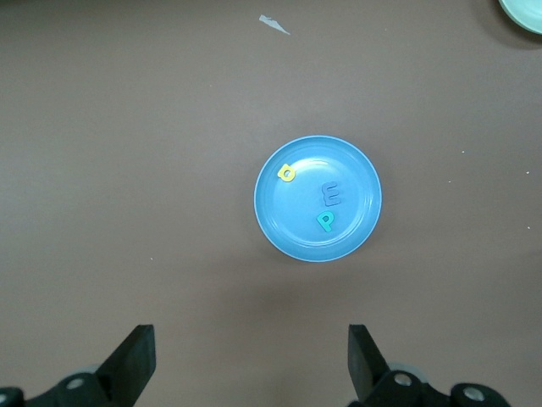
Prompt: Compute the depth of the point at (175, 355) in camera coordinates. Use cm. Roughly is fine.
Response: 57 cm

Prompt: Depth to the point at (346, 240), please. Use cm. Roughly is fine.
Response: 52 cm

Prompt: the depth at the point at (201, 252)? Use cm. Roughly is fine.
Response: 55 cm

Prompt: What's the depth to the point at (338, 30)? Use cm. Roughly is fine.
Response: 51 cm

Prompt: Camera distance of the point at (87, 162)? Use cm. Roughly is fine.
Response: 54 cm

